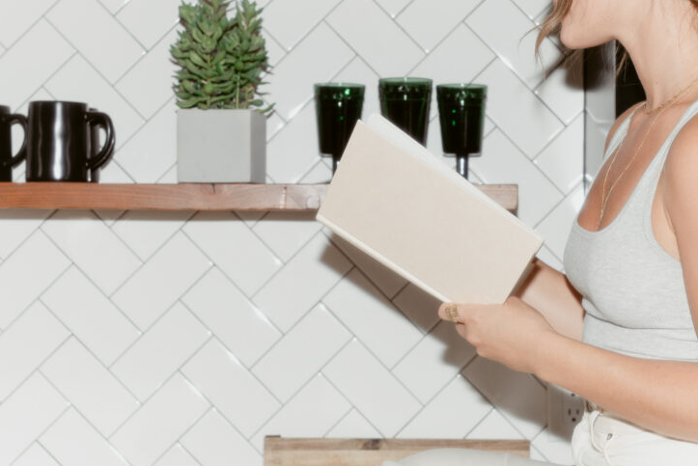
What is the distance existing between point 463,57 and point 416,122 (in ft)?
0.76

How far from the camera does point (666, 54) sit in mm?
975

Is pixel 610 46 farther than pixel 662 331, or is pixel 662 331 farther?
pixel 610 46

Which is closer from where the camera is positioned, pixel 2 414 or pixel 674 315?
pixel 674 315

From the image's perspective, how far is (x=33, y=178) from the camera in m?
1.45

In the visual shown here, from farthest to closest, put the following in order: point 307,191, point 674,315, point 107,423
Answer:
point 107,423 → point 307,191 → point 674,315

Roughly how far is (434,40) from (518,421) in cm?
66

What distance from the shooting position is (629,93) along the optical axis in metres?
1.26

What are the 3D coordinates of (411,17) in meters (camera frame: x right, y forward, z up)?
(0.11, 1.56, 0.37)

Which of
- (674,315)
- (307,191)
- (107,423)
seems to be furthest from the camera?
(107,423)

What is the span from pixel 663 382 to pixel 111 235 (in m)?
1.04

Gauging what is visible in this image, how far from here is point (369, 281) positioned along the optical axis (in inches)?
61.8

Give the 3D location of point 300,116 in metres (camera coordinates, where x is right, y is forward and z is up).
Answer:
(-0.08, 1.57, 0.20)

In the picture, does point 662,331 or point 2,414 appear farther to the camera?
point 2,414

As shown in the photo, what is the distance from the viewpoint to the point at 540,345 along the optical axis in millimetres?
946

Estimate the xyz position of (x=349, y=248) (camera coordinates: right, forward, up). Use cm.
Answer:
(0, 157, -3)

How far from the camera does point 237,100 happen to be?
1.44 meters

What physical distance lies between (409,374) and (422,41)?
1.85 feet

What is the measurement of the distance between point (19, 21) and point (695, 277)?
4.11ft

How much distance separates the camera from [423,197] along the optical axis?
3.29 feet

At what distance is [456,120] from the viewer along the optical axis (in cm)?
139

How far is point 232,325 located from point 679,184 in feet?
3.09

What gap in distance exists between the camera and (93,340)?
1.60 m
